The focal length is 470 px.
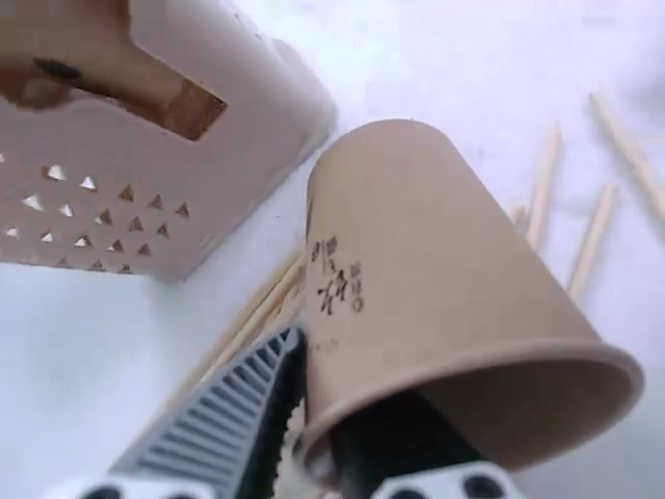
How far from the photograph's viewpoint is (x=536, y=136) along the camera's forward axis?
7.52 inches

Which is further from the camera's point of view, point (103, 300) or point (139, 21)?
point (103, 300)

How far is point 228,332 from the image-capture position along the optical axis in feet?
0.817

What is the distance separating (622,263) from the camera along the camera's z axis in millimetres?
170

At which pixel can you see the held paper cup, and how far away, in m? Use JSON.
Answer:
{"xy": [436, 282], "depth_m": 0.097}

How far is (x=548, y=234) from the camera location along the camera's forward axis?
0.603 ft

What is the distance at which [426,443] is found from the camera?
0.087 metres

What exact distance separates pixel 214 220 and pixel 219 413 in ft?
0.555

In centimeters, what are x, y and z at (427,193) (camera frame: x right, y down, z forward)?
(2.4, -1.4, 12.1)

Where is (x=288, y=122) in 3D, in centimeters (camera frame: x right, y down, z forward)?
(-2.1, -6.0, 22.0)

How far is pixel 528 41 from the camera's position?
0.650 ft

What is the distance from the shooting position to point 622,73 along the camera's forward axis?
0.179m

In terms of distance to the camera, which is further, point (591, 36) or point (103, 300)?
point (103, 300)

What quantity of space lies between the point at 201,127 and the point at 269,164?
4.8 centimetres

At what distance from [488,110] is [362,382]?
0.153 metres

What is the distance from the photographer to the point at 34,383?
1.078 ft

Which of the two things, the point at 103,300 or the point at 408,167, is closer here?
the point at 408,167

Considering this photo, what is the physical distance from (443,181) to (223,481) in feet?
0.290
